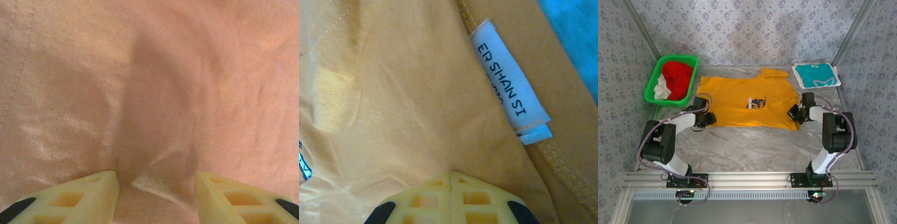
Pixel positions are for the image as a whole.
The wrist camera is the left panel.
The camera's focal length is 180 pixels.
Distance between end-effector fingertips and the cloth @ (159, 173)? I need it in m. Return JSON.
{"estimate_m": 0.005}

